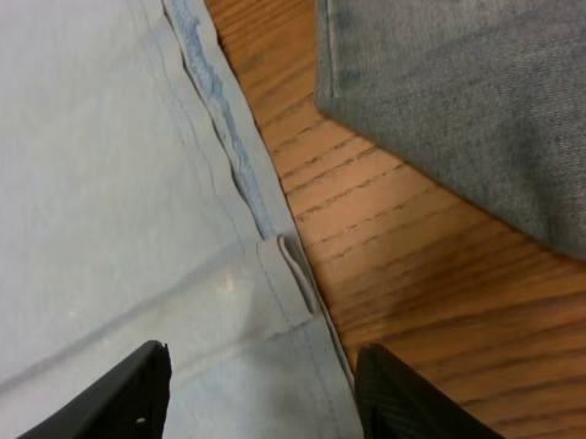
Given the denim garment at pixel x=485, y=99 and the point at x=177, y=272, the farther one from the lens is the point at x=177, y=272.
The range from the camera to the point at x=27, y=310 is 18.6 centimeters.
Out of the point at x=136, y=266 and the point at x=421, y=403, the one further from the camera is the point at x=136, y=266.
The scene depth at the point at x=371, y=292 is 14.9 centimeters.
Taking depth into account, the point at x=209, y=88 and the denim garment at pixel x=485, y=99 are 10.4 centimeters apart.
